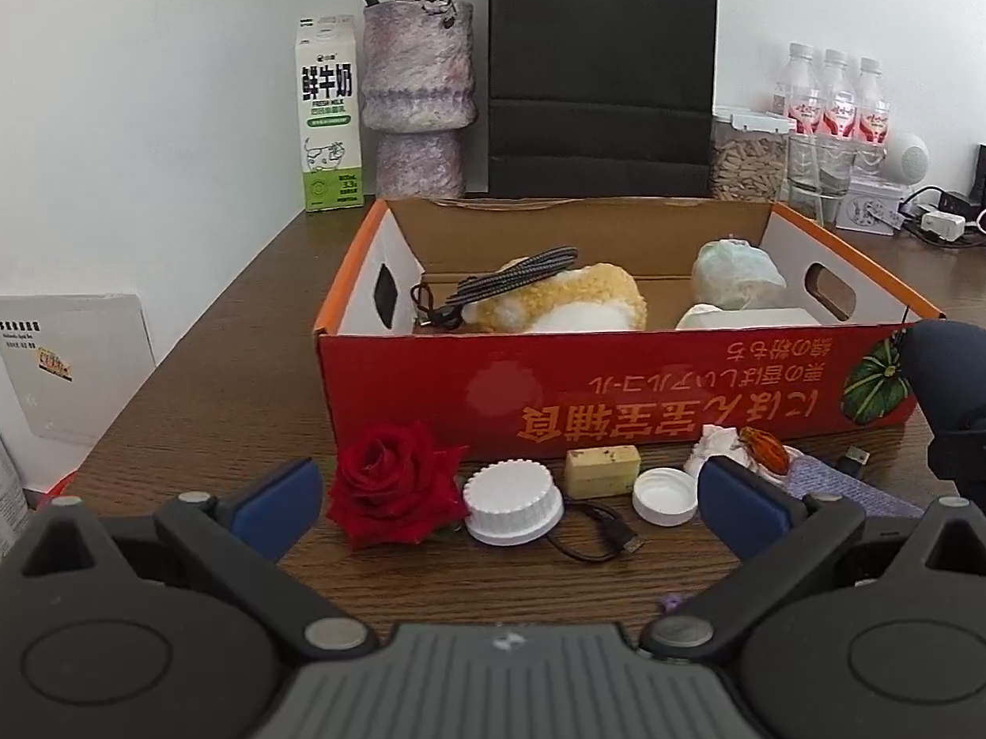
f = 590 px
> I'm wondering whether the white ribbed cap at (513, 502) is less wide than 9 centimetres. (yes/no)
yes
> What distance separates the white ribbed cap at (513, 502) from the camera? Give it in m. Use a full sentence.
The range from the camera to the white ribbed cap at (513, 502) is 0.223 metres.
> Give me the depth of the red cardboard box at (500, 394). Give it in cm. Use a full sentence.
In camera coordinates, the red cardboard box at (500, 394) has a depth of 25.4 centimetres.
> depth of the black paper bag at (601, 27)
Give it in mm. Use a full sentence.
The depth of the black paper bag at (601, 27) is 585 millimetres.
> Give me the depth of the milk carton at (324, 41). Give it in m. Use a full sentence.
The camera is separated from the milk carton at (324, 41) by 0.595 metres.
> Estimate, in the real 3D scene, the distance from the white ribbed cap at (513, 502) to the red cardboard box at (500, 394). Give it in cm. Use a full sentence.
The Euclidean distance from the white ribbed cap at (513, 502) to the red cardboard box at (500, 394) measures 5.0 centimetres.
